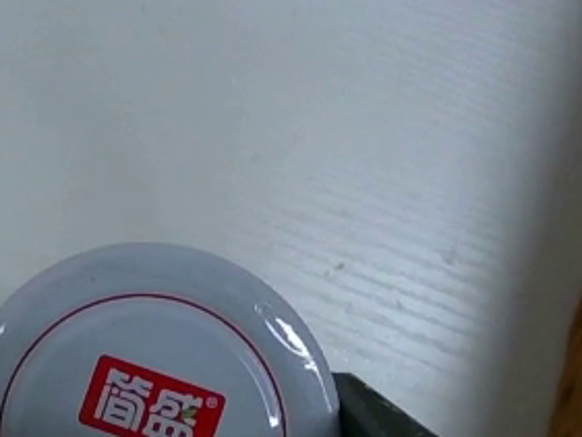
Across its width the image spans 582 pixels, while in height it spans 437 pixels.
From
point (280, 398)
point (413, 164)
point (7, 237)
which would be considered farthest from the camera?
point (413, 164)

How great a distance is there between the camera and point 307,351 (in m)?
0.125

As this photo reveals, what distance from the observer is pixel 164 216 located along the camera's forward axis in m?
0.239

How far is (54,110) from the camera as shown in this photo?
0.240 m

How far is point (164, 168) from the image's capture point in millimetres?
242

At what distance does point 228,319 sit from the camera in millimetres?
122

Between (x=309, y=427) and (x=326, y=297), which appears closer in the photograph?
(x=309, y=427)

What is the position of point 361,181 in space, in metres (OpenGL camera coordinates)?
(0.020, 0.011, -0.251)

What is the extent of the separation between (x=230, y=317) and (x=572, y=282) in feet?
0.535

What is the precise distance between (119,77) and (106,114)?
12mm

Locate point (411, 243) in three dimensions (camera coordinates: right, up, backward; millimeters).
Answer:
(35, -8, -250)

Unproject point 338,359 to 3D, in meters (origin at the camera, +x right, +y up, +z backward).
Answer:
(0.014, -0.042, -0.239)

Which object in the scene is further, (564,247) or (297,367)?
(564,247)

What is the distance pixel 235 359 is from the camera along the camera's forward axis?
120 mm

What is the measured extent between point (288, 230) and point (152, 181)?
4.3 cm

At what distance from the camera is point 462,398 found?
0.798 ft

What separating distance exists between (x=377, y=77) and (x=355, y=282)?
6.4cm

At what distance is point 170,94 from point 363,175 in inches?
2.48

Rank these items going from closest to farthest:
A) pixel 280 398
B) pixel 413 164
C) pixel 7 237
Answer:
pixel 280 398, pixel 7 237, pixel 413 164

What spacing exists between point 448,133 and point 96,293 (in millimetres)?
163

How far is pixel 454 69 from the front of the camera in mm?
263

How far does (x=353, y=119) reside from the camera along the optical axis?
255mm

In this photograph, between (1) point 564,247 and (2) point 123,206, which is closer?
(2) point 123,206
